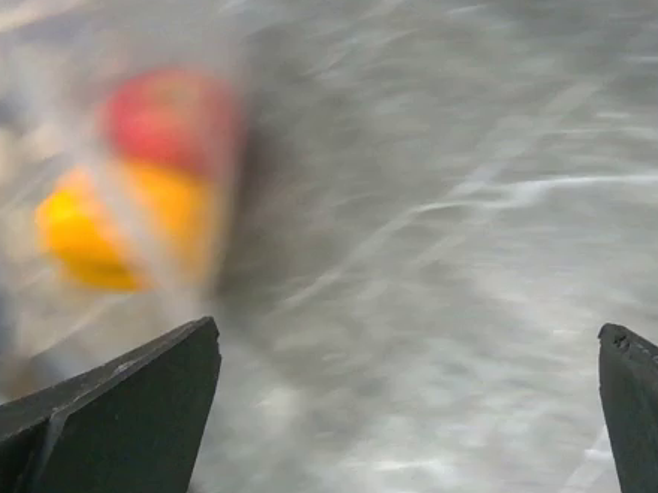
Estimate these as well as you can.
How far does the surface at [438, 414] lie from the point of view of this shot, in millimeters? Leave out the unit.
344
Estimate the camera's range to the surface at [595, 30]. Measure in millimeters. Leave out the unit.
357
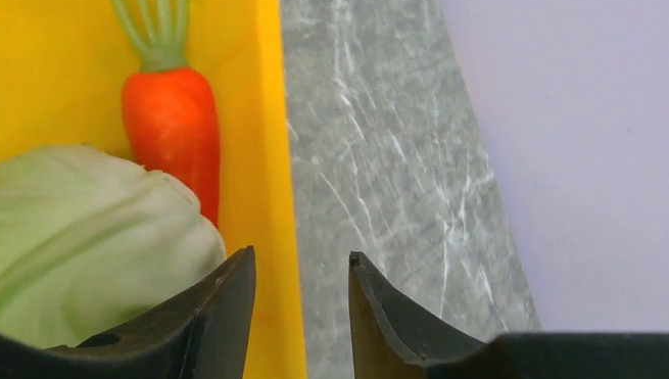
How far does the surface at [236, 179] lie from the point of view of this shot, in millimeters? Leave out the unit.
197
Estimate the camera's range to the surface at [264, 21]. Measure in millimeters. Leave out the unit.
196
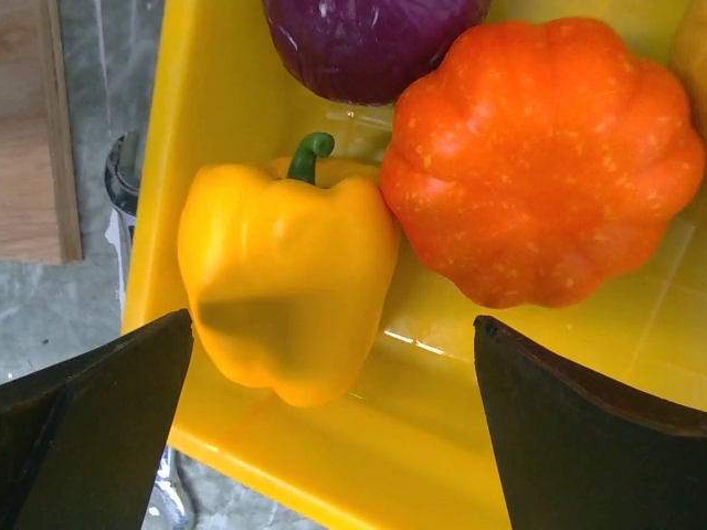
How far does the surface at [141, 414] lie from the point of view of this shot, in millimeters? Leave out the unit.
113
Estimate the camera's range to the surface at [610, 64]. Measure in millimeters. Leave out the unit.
110
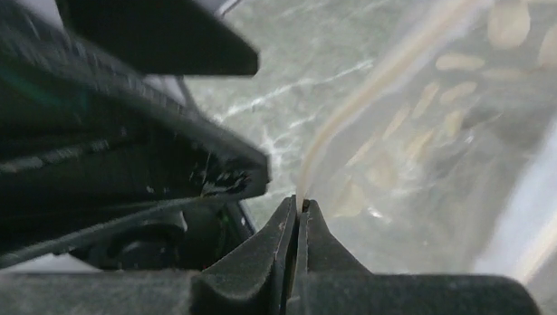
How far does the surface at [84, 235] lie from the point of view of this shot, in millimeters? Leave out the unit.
103
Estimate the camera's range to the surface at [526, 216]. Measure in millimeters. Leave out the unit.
269
